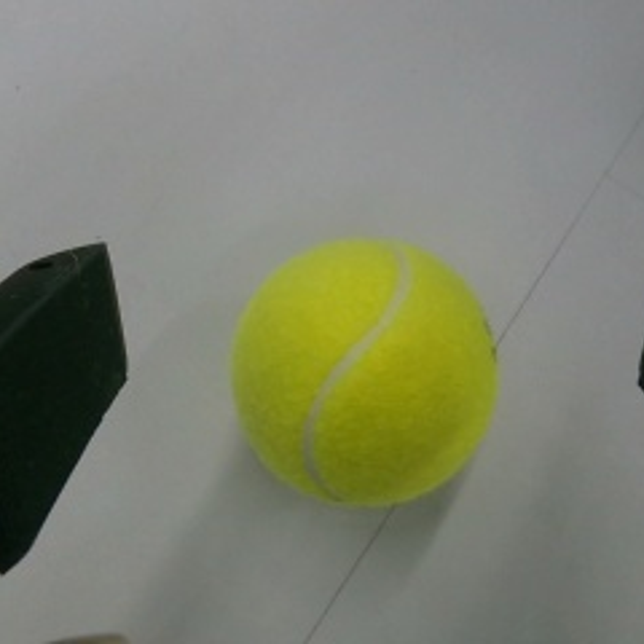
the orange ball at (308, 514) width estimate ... Not in this picture
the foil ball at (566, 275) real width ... Foil ball not found
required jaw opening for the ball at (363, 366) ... 6.1 centimetres
